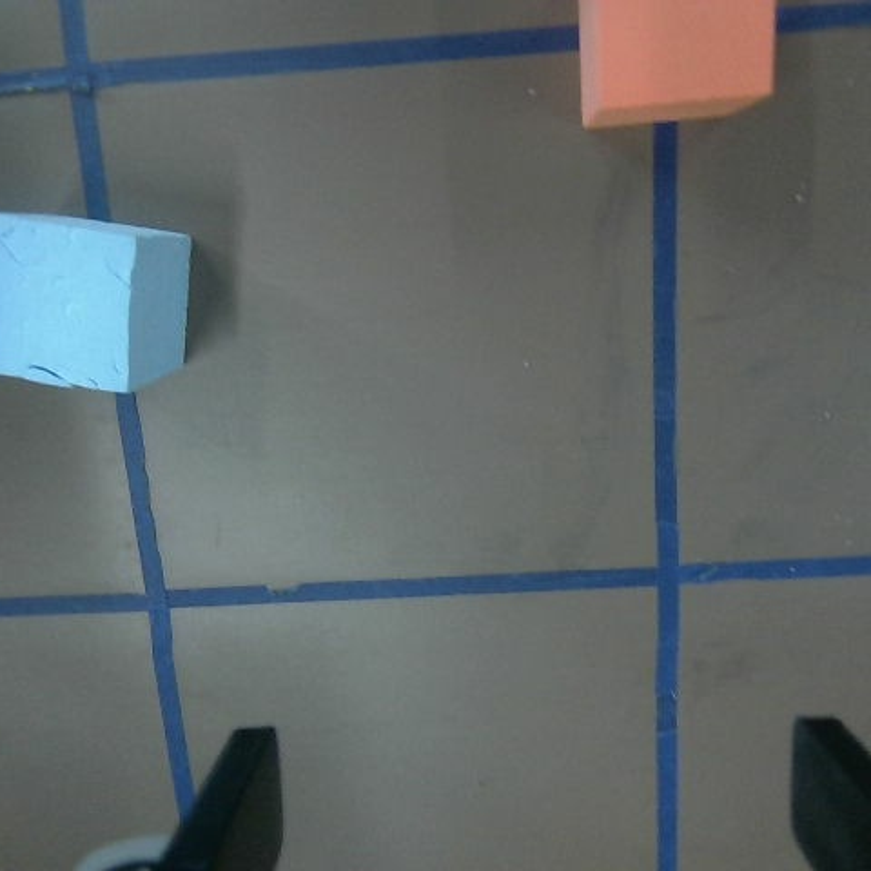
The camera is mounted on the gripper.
### Looking at the image, is the orange block near [677, 58] situated on the gripper's left or right?
Right

### Which way should the end effector shift to line up with the resting blue block near [80, 302], left or right?
Left

### What is the vertical displacement of the resting blue block near [80, 302] from the gripper axis in the gripper's own frame?
9.0 cm up

